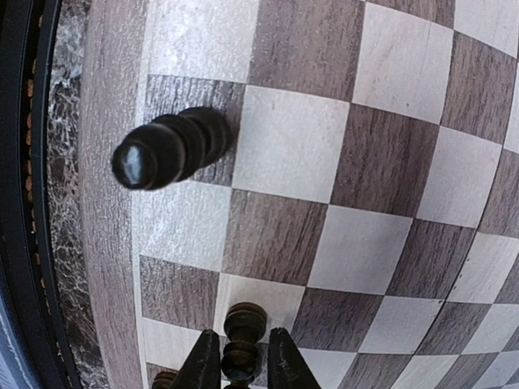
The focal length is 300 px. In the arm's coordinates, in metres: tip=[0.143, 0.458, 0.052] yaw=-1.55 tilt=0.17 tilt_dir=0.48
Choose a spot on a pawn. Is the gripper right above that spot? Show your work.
Pawn: pixel (162, 153)
Where the gripper would land: (244, 342)
Gap right in the picture ≈ -0.012 m
Gap up in the picture ≈ 0.069 m
Picture right, in the arm's axes = (cos(yaw), sin(yaw)) = (cos(-1.55), sin(-1.55)) = (0.021, -1.000)
Picture up, in the arm's axes = (-sin(yaw), cos(yaw)) = (1.000, 0.021)
Move = gap right * picture right + gap up * picture up = -0.012 * (0.021, -1.000) + 0.069 * (1.000, 0.021) = (0.069, 0.013) m
New position = tip + move = (0.143, 0.458) + (0.069, 0.013) = (0.212, 0.471) m
Distance to move = sqrt(0.069^2 + 0.013^2) = 0.070 m
Lined up (within 0.02 m)? 0.070 >= 0.02, so no
